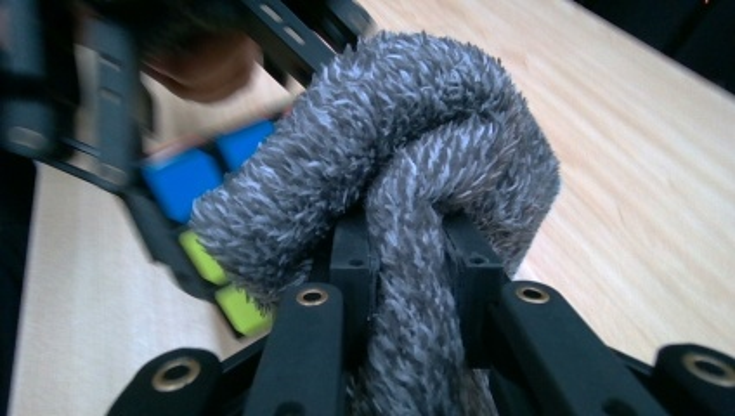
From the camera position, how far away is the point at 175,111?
285 mm

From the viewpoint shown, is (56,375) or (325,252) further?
(56,375)

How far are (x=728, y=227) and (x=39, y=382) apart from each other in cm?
41.5

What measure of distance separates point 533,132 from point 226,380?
88 millimetres

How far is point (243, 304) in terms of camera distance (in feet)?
0.33

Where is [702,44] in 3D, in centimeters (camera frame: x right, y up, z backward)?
(103.7, 50.7, -115.2)

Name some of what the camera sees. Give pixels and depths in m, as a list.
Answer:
- fuzzy grey cloth (408,200): 0.084 m

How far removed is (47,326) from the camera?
0.18 metres

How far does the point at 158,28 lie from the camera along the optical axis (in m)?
0.12

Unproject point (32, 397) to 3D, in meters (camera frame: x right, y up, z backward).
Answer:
(-0.143, -0.081, -0.160)

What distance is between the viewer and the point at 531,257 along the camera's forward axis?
23.1 centimetres

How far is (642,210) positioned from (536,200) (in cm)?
22.0

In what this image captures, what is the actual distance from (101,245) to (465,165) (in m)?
0.21

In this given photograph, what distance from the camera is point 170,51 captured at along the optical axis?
13.5cm

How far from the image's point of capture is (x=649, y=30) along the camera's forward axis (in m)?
1.17

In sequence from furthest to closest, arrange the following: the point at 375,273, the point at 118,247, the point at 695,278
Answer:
1. the point at 695,278
2. the point at 118,247
3. the point at 375,273

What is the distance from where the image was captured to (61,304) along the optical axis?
0.611 ft

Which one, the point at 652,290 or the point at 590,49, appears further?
the point at 590,49
